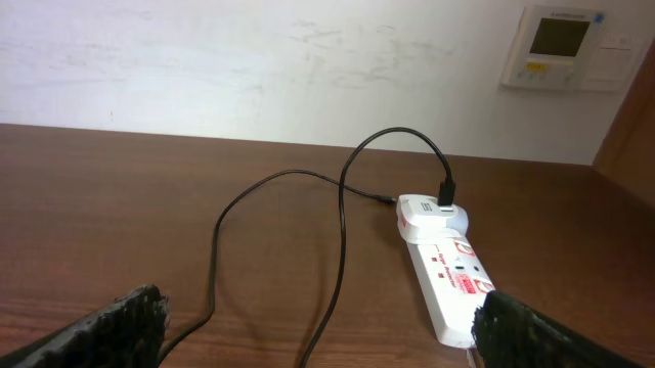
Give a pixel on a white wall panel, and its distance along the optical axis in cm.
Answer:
(563, 46), 54.1 cm

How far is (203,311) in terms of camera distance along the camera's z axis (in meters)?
0.29

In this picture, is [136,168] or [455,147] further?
[455,147]

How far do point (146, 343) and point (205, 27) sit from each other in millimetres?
544

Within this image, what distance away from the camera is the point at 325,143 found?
62.7 cm

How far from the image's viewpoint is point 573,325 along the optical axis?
0.31 m

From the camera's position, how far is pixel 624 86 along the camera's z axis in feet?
1.91

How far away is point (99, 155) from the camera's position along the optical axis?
1.709 ft

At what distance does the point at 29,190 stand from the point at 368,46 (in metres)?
0.52

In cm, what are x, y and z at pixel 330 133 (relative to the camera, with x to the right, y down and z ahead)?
(1.0, -9.3, 61.8)

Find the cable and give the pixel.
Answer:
(343,219)

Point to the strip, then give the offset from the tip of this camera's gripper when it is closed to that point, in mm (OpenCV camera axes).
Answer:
[450, 281], offset (118, 57, 213)

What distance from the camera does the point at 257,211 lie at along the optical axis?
16.81 inches

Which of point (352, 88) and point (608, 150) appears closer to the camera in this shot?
point (352, 88)

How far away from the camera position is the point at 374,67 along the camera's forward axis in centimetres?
56.1

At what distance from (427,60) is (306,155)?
10.24 inches

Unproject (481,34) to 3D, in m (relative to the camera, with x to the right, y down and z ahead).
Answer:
(0.256, -0.244, 0.539)

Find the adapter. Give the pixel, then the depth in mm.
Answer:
(427, 214), 348 mm

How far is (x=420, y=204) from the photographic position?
1.179ft

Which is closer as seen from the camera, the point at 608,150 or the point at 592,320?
the point at 592,320

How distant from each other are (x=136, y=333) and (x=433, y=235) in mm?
312
